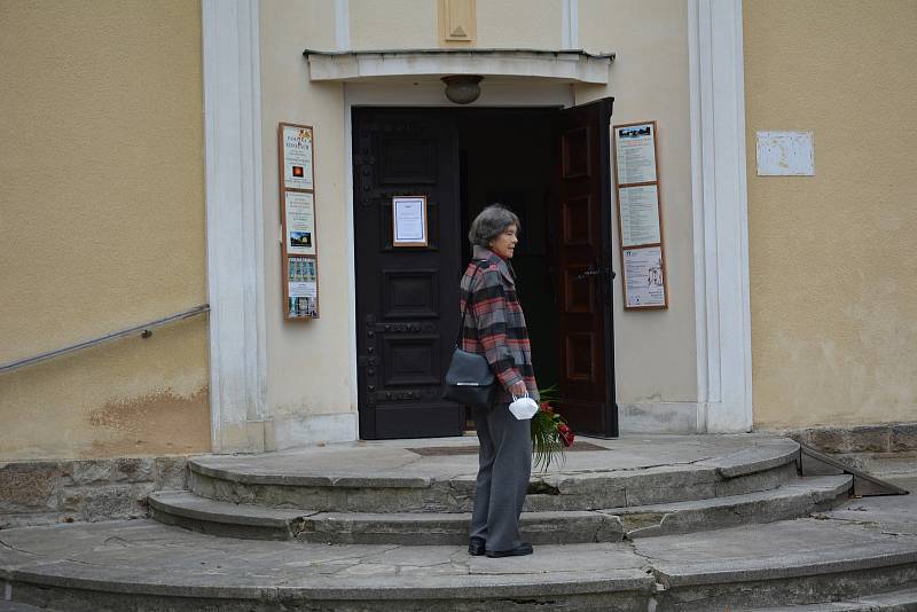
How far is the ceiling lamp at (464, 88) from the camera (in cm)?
953.9
